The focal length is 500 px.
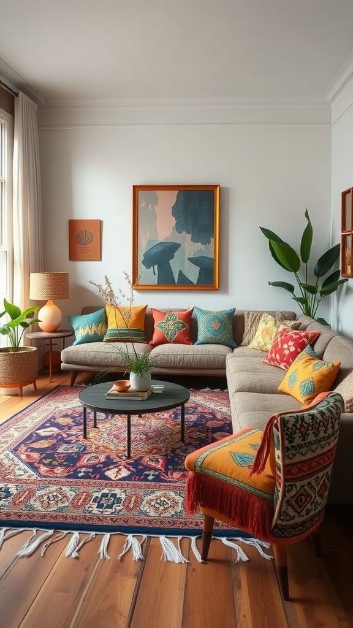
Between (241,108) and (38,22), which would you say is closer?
(38,22)

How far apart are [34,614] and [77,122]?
16.8 feet

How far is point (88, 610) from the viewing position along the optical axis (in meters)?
1.78

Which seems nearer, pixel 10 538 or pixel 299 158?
pixel 10 538

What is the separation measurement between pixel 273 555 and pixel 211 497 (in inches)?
15.2

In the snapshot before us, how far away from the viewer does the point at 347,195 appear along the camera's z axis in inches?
186

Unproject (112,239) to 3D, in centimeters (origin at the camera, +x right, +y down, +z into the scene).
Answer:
(-73, -85, 575)

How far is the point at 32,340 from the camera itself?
5.42 m

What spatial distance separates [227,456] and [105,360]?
2.88 meters

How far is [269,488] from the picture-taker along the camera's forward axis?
189 centimetres

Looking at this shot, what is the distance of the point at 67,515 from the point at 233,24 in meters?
3.54

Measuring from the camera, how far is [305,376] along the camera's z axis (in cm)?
306

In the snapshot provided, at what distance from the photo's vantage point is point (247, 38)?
13.1ft

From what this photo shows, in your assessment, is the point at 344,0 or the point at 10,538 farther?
the point at 344,0

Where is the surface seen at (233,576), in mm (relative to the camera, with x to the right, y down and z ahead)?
(225, 1032, 1980)

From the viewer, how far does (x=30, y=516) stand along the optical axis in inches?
94.9

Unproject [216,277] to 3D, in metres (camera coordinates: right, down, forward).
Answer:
(0.45, -0.41, 5.61)

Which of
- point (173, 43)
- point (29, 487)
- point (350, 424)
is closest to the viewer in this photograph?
point (350, 424)

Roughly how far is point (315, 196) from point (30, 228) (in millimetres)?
3111

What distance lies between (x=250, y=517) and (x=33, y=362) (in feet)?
10.4

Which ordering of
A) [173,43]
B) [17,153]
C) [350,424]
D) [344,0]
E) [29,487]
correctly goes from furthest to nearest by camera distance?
[17,153]
[173,43]
[344,0]
[29,487]
[350,424]

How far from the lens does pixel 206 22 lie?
147 inches

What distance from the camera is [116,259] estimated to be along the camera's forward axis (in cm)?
575
